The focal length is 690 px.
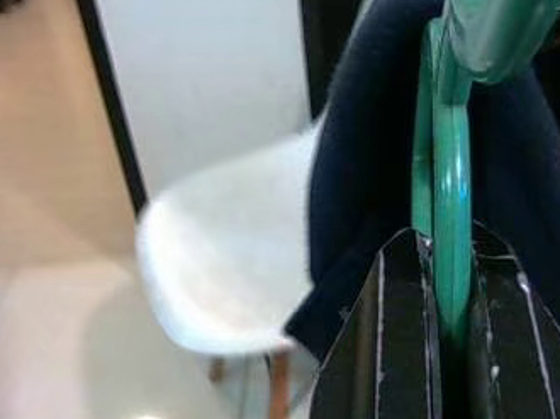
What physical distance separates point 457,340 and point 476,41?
0.112 ft

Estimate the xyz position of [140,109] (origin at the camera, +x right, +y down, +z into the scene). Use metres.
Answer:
(-0.229, -0.169, 1.184)

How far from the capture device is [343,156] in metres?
0.137

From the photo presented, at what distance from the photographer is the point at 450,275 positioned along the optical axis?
0.082m

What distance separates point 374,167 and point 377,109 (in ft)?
0.042

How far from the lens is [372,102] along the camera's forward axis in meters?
0.128

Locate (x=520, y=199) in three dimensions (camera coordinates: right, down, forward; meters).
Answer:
(0.044, -0.002, 0.122)

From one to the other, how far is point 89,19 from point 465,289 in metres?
1.112

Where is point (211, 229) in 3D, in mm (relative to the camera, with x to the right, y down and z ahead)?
(-90, 26, 965)

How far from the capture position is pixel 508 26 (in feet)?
0.210

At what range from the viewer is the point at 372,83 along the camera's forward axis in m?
0.126

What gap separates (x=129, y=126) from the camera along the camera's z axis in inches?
47.13

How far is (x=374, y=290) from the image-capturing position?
0.268ft

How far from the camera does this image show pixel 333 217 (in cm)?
14.5

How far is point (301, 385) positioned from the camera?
43.06 inches
